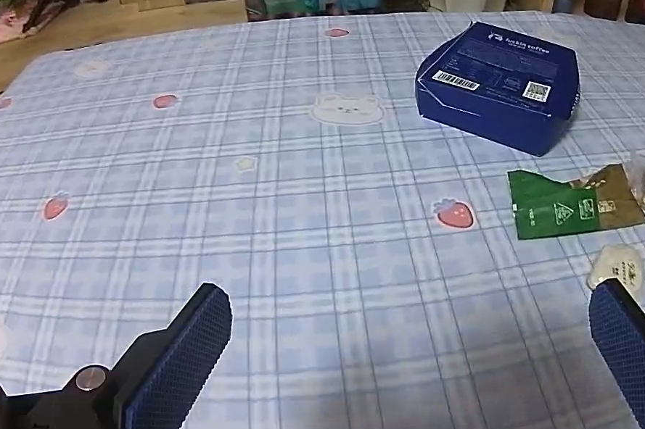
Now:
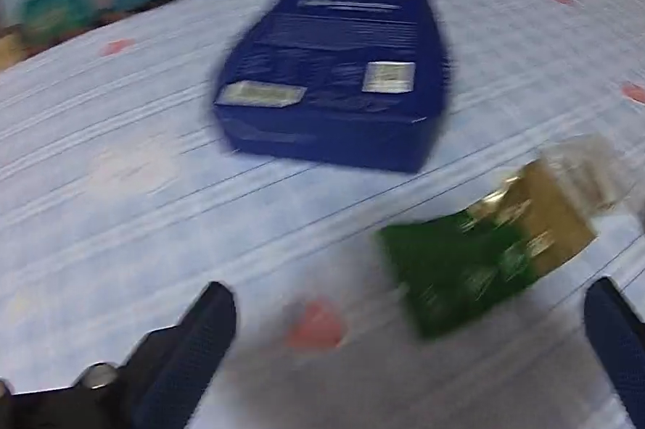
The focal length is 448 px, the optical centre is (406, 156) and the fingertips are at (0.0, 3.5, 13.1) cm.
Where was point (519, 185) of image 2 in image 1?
[602, 172]
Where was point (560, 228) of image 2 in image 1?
[622, 204]
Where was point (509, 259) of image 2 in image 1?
[583, 207]
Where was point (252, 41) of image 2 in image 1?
[451, 50]
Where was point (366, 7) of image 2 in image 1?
[529, 48]
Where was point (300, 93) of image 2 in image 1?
[477, 86]
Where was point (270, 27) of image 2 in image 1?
[462, 45]
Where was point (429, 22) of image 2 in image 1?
[572, 67]
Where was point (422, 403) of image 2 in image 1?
[509, 271]
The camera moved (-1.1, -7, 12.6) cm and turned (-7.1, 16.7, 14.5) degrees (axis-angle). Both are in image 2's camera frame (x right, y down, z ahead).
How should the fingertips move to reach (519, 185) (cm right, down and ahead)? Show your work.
Match in image 1: (602, 172)
Lens distortion: large, but it has little effect on this depth
Corrected for the turn = (602, 172) rotated by (7.1, -16.7, -14.5) degrees = (454, 87)
Shift in y = 87 - 185 = -98 px
Pixels from centre = 87 - 156 = -69 px
Depth = (focal length * move down - pixels from centre * move ahead) / shift = (448 * (-7) - (-69) * 12.6) / (-98) = (-3136 - (-869.4)) / (-98) = -2266.6 / (-98) = 23.1 cm
Right of the camera: about 6.0 cm
Down from the camera: about 1.6 cm
From the fingertips = (right, down, depth) - fingertips = (6.0, 1.6, 23.1) - (0.0, 3.5, 13.1) = (6.0, -1.9, 10.0) cm
Would the fingertips close on that exact spot? no
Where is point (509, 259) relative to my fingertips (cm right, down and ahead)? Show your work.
Match in image 1: (583, 207)
Lens distortion: small
Corrected for the turn = (583, 207) rotated by (7.1, -16.7, -14.5) degrees = (445, 123)
Shift in y = 123 - 259 = -136 px
Pixels from centre = 123 - 156 = -33 px
Depth = (focal length * move down - pixels from centre * move ahead) / shift = (448 * (-7) - (-33) * 12.6) / (-136) = (-3136 - (-415.8)) / (-136) = -2720.2 / (-136) = 20.0 cm
Right of the camera: about 4.7 cm
Down from the camera: about 4.8 cm
From the fingertips = (right, down, depth) - fingertips = (4.7, 4.8, 20.0) - (0.0, 3.5, 13.1) = (4.7, 1.3, 6.9) cm
Would the fingertips close on that exact spot? no
